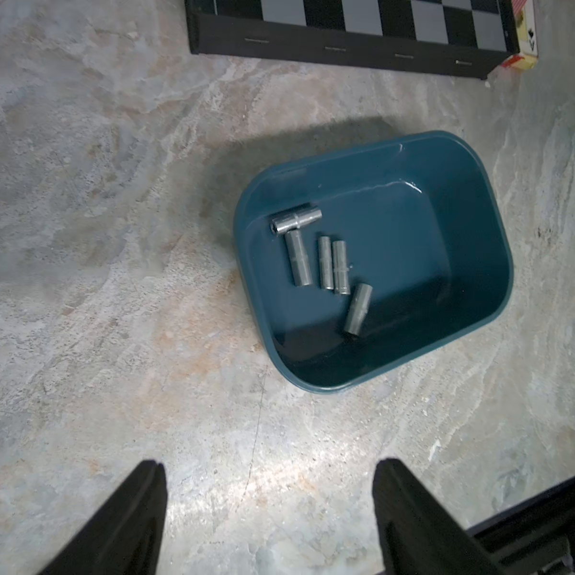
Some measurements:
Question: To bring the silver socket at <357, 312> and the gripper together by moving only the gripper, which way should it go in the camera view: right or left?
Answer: right

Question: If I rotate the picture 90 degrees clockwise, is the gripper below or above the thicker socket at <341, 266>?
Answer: above

